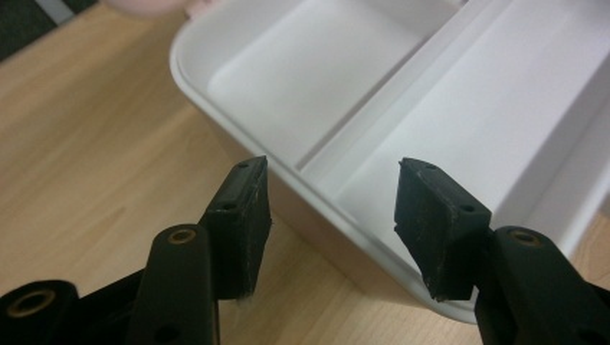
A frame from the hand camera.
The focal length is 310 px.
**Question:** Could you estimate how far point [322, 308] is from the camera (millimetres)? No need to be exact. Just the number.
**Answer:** 208

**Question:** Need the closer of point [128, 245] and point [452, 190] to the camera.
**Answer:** point [452, 190]

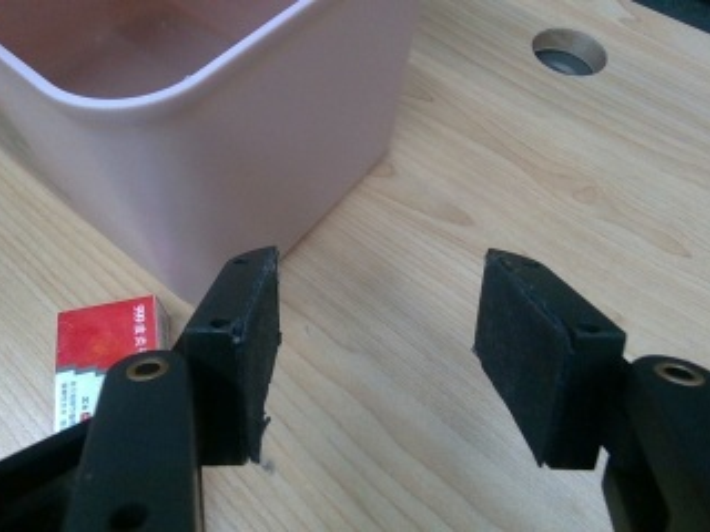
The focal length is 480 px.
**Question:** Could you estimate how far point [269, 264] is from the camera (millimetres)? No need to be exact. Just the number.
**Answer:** 104

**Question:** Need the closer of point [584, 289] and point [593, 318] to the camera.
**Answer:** point [593, 318]

